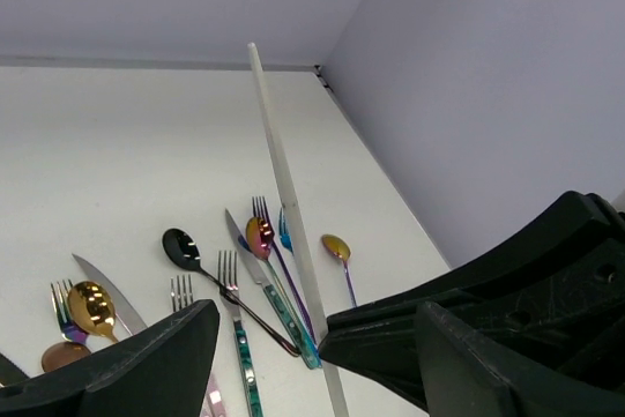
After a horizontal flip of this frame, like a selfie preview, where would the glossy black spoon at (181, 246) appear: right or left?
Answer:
right
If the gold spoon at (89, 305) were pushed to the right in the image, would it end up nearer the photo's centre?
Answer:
yes
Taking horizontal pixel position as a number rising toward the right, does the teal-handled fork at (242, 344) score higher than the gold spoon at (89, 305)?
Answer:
yes
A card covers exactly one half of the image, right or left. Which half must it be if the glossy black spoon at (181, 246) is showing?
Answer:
right
